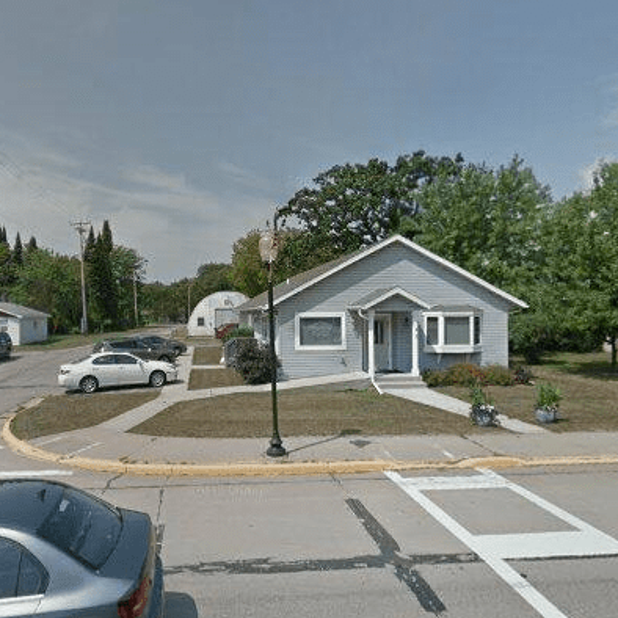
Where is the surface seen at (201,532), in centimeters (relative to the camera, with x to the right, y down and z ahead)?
(-142, 292, 687)

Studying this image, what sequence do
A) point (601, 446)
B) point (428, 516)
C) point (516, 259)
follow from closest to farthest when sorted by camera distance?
point (428, 516) < point (601, 446) < point (516, 259)

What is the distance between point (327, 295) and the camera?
72.9 ft

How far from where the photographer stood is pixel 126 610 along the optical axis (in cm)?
344

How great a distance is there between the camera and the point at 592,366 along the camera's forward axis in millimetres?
28751

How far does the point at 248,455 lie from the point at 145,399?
25.8 feet

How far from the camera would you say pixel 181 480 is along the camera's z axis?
9.16 meters

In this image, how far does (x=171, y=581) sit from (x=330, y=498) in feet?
11.2

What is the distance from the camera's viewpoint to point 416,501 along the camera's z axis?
8.38 meters

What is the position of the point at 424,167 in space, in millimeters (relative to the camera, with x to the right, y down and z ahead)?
(10114, -12776, 50162)

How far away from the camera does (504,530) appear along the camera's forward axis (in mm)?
7240

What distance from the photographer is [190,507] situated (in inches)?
308

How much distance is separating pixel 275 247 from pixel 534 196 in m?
30.5

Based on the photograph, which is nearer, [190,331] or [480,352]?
[480,352]

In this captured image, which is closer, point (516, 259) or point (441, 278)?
point (441, 278)

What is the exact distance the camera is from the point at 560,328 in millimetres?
24223

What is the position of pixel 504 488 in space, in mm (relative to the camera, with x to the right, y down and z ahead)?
(3096, 2904, 9100)

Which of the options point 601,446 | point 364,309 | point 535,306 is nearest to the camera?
point 601,446

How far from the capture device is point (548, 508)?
8105mm

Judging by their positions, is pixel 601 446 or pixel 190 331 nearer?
pixel 601 446

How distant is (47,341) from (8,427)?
139ft

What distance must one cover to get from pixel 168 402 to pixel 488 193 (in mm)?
26857

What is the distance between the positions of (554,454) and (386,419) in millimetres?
4068
